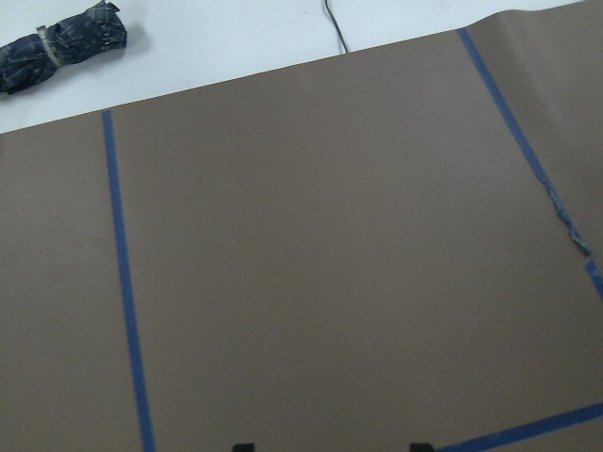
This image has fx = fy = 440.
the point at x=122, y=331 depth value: 15.1 inches
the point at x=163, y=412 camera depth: 14.1 inches
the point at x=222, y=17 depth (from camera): 21.8 inches
